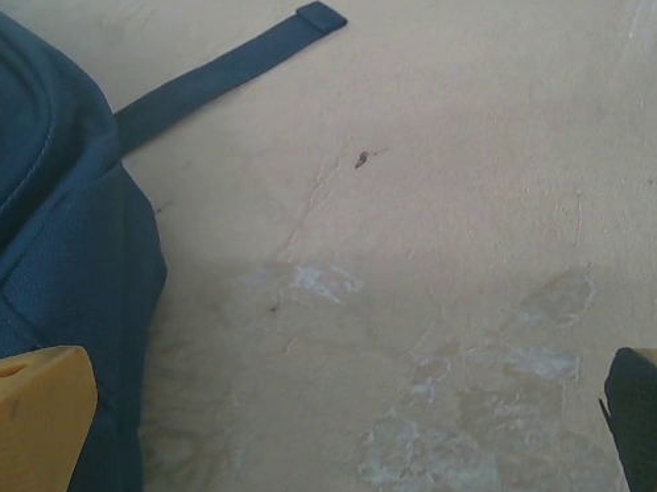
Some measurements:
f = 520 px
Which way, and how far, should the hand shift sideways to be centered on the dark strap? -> 61 millimeters left, roughly.
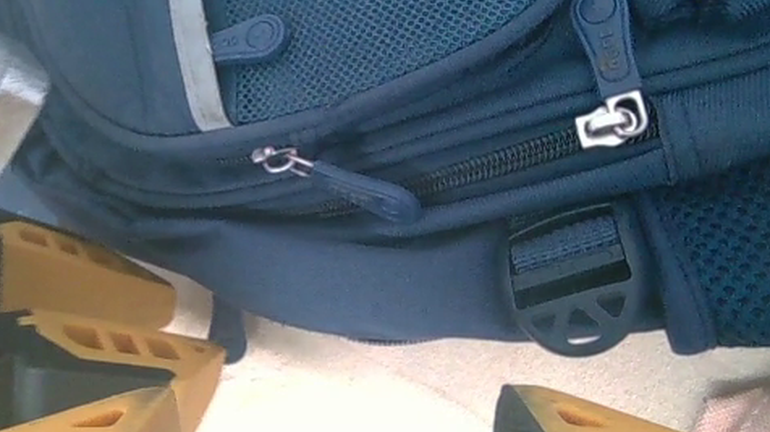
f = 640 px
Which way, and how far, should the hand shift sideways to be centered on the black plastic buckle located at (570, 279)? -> 53 millimeters right, roughly.
